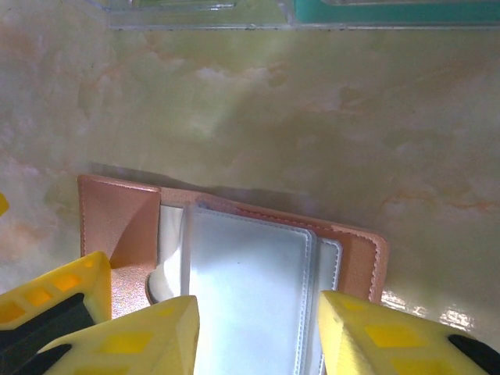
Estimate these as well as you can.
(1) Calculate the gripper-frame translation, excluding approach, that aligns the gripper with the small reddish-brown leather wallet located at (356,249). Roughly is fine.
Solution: Correction is 37 millimeters right and 4 millimeters up.
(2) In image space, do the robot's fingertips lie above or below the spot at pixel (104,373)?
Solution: The robot's fingertips appear above the spot at pixel (104,373) in the photo.
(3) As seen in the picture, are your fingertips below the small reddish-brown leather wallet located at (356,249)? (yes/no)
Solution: Yes.
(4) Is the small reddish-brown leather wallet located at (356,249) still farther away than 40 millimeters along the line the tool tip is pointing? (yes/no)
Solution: No.
